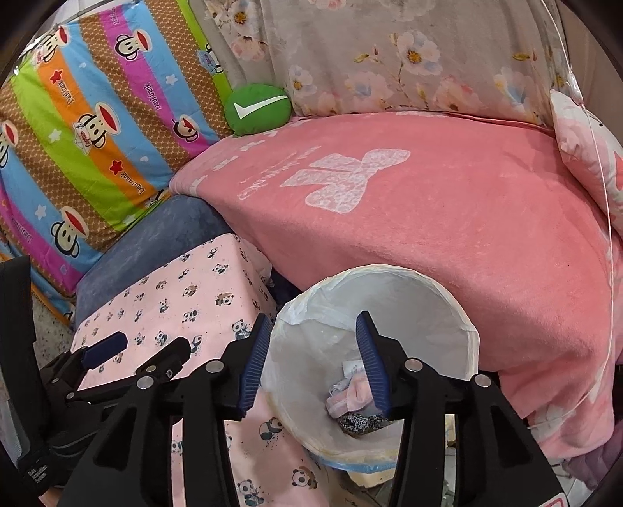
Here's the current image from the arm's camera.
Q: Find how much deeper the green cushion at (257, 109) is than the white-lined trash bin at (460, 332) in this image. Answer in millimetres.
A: 778
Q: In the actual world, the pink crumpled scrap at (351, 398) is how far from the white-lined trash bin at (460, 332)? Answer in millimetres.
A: 211
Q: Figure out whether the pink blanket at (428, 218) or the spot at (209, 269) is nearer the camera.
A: pink blanket at (428, 218)
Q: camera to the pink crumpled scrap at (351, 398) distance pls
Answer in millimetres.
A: 349
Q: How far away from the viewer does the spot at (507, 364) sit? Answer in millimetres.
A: 245
